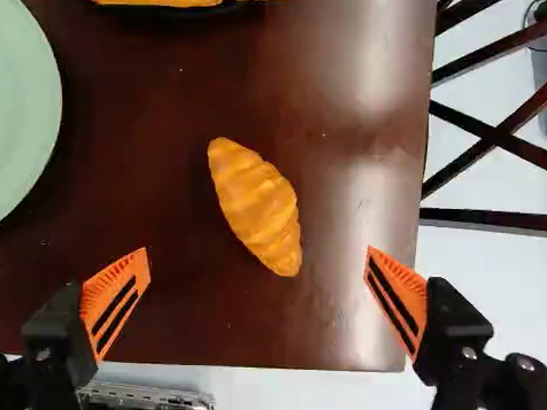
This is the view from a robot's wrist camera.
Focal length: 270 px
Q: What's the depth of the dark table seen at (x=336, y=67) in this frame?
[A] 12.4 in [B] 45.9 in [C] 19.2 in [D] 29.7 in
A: A
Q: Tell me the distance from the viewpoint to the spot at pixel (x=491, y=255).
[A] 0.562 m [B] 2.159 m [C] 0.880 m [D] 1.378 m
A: D
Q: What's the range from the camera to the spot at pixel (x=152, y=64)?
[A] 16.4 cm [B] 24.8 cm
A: B
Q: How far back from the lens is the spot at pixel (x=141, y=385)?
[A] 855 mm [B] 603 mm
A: A
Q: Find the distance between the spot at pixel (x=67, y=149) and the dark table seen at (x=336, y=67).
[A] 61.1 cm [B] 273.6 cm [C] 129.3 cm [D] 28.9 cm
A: D
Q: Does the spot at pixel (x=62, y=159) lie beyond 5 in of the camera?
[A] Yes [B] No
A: A
